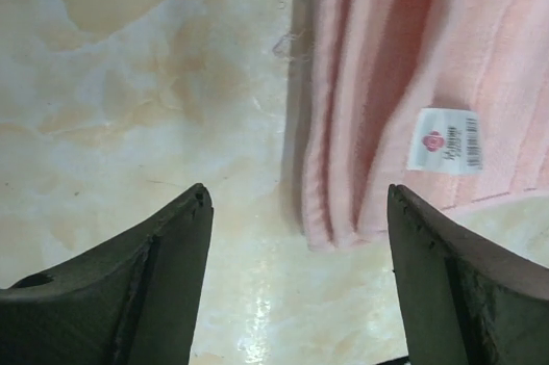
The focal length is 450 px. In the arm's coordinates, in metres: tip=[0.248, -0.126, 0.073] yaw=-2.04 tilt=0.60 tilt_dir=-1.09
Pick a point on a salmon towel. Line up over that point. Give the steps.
Salmon towel: pixel (526, 5)
Where the gripper would land: (248, 132)
Error right in the picture ≈ 0.126 m
Error up in the picture ≈ 0.054 m
Picture right, in the arm's axes = (cos(yaw), sin(yaw)) = (cos(-2.04), sin(-2.04)) = (-0.452, -0.892)
Picture up, in the arm's axes = (-sin(yaw), cos(yaw)) = (0.892, -0.452)
Move = error right * picture right + error up * picture up = 0.126 * (-0.452, -0.892) + 0.054 * (0.892, -0.452) = (-0.009, -0.137) m
New position = tip + move = (0.248, -0.126) + (-0.009, -0.137) = (0.239, -0.263) m
Length of the move = sqrt((-0.009)^2 + (-0.137)^2) = 0.137 m
Already lined up (within 0.02 m)? 0.137 >= 0.02, so no
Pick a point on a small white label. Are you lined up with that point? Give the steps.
Small white label: pixel (446, 148)
Where the gripper would land: (248, 132)
Error right in the picture ≈ 0.081 m
Error up in the picture ≈ -0.006 m
Picture right, in the arm's axes = (cos(yaw), sin(yaw)) = (cos(-2.04), sin(-2.04)) = (-0.452, -0.892)
Picture up, in the arm's axes = (-sin(yaw), cos(yaw)) = (0.892, -0.452)
Move = error right * picture right + error up * picture up = 0.081 * (-0.452, -0.892) + (-0.006) * (0.892, -0.452) = (-0.042, -0.070) m
New position = tip + move = (0.248, -0.126) + (-0.042, -0.070) = (0.206, -0.196) m
Length of the move = sqrt((-0.042)^2 + (-0.070)^2) = 0.082 m
Lined up (within 0.02 m)? 0.082 >= 0.02, so no
